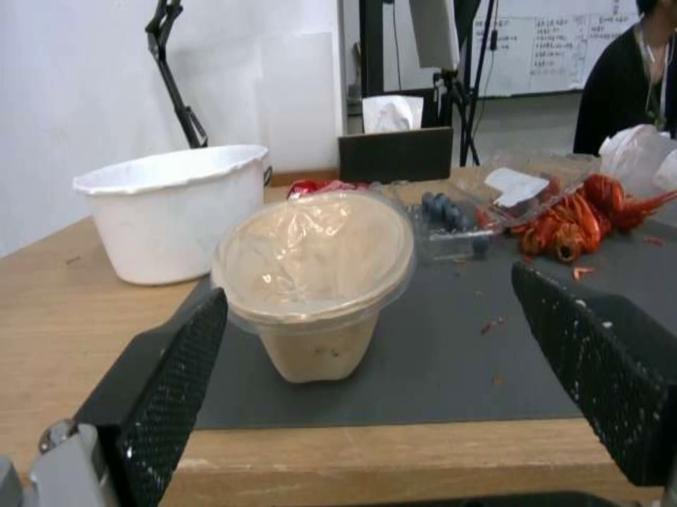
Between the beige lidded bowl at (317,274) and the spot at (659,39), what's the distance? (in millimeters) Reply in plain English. Around 2016 mm, point to point.
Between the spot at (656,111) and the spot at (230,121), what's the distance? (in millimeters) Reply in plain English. Around 1971 mm, point to point.
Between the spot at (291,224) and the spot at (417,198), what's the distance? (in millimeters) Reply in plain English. Around 323 mm, point to point.
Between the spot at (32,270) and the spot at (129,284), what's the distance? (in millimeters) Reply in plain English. Around 177 mm, point to point.
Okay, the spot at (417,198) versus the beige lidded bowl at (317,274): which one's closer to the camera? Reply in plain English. The beige lidded bowl at (317,274) is closer to the camera.
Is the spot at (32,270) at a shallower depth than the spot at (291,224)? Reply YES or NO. NO
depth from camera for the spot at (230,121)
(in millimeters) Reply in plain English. 775 mm, roughly.
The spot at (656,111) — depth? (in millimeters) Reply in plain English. I'd estimate 1620 mm.
